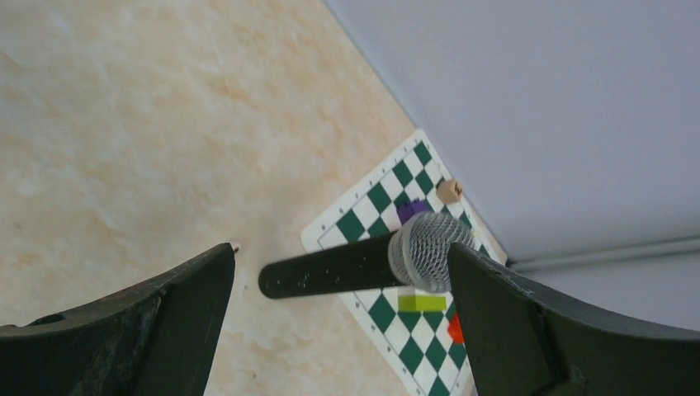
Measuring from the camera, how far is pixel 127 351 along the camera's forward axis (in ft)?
0.248

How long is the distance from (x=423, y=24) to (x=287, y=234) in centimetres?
37.4

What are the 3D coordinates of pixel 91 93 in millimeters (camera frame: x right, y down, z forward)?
(-229, -94, 312)

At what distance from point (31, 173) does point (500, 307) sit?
1.113 feet

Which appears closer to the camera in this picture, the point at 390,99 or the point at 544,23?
the point at 544,23

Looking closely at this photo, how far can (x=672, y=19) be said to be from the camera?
1.329 feet

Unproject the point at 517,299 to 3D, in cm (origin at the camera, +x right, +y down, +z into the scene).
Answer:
(4.2, 2.5, 8.9)

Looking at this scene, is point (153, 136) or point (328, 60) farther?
point (328, 60)

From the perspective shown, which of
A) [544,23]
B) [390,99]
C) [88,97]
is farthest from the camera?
[390,99]

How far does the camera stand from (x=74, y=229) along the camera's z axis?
0.917 ft

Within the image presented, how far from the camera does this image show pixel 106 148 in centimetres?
30.9

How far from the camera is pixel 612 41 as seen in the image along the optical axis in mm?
441

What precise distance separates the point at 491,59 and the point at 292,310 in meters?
0.442

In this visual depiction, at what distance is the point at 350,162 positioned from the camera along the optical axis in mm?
497

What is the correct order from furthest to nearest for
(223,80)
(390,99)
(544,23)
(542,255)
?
1. (542,255)
2. (390,99)
3. (544,23)
4. (223,80)

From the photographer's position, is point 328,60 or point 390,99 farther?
point 390,99

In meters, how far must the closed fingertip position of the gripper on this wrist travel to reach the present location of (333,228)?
0.298

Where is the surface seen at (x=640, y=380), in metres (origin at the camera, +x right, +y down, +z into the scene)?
(0.045, 0.028, 0.054)

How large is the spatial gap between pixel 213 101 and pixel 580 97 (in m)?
0.486

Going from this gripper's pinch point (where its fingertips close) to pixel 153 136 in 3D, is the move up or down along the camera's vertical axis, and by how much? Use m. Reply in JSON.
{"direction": "up", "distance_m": 0.081}

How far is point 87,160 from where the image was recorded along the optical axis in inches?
11.71

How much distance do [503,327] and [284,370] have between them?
0.315 metres

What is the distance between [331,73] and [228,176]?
23.8 cm

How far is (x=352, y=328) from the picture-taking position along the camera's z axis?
0.425 metres

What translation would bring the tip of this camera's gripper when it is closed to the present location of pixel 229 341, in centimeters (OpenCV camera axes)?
(-10.9, 11.2, 18.3)

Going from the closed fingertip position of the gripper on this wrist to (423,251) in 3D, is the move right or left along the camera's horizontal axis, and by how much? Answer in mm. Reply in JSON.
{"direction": "right", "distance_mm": 48}

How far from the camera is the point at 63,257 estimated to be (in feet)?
0.888
